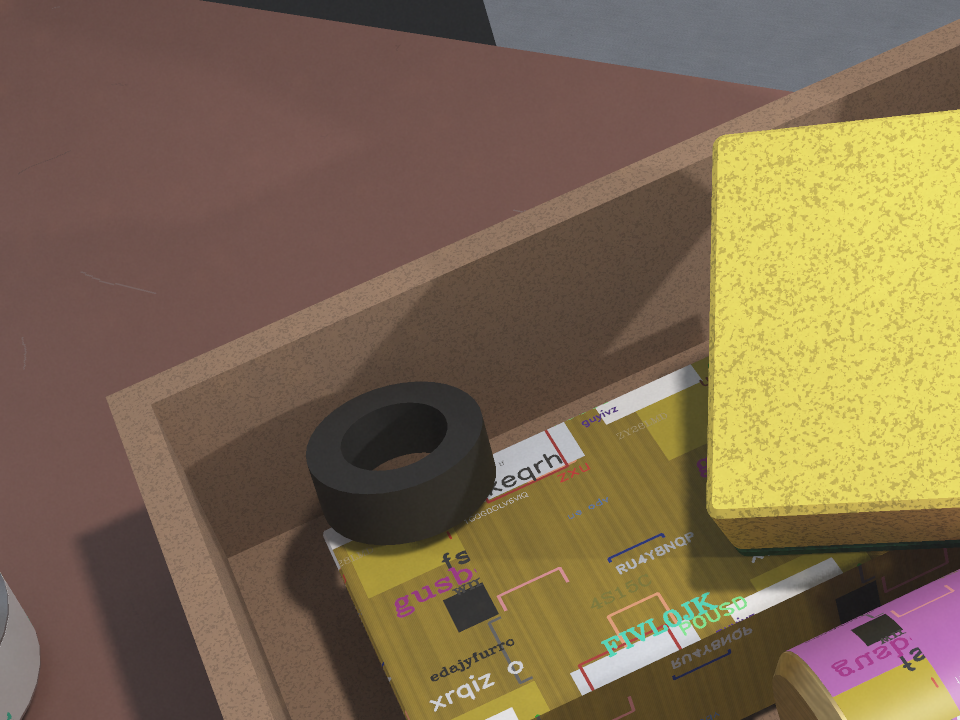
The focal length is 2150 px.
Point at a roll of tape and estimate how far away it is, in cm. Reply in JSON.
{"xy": [410, 489], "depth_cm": 60.3}
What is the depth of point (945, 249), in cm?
55.8
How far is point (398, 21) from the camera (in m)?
2.094
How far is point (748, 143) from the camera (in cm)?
58.9
